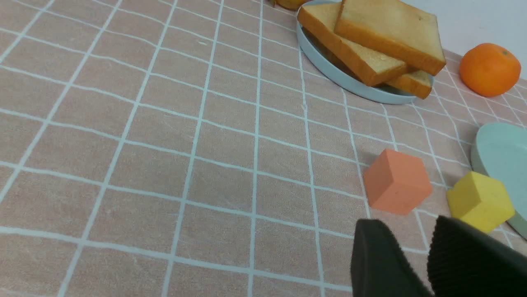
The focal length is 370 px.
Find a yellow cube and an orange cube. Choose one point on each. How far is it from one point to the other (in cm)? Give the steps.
Yellow cube: pixel (480, 201), depth: about 31.0 cm
Orange cube: pixel (396, 182), depth: about 28.2 cm
Offset in the image plane: about 8.1 cm
Depth offset = 31.0 - 28.2 = 2.8 cm
Total distance = sqrt(offset in the image plane^2 + depth offset^2) = sqrt(8.1^2 + 2.8^2) = 8.6 cm
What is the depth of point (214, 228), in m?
0.237
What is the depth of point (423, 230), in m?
0.316
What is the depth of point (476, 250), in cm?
9.6
